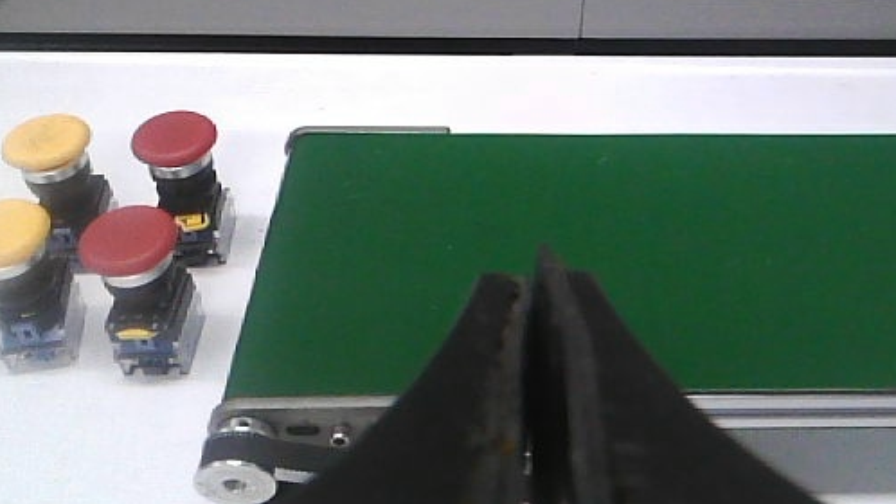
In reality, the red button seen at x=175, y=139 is 0.037 meters wide.
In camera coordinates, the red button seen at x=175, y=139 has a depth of 0.417 meters.
